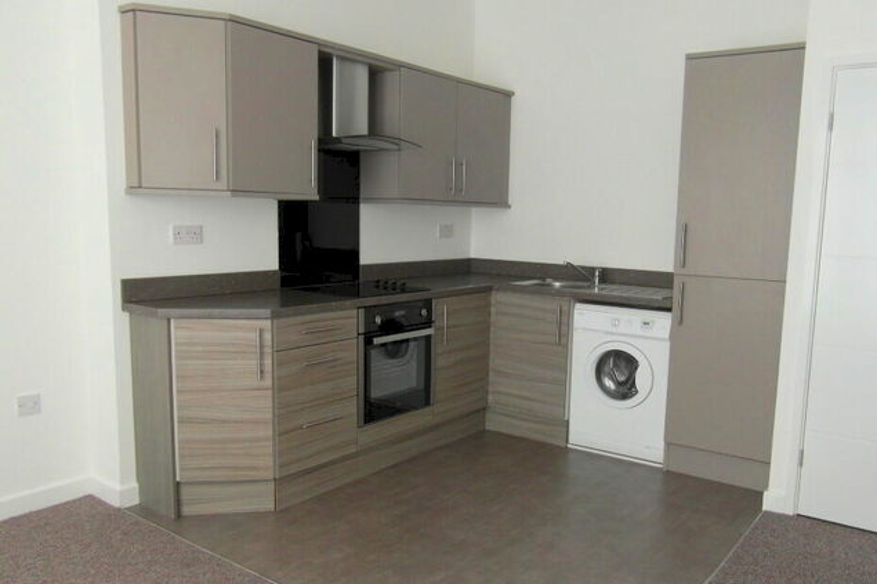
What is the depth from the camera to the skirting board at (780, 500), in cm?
311.5
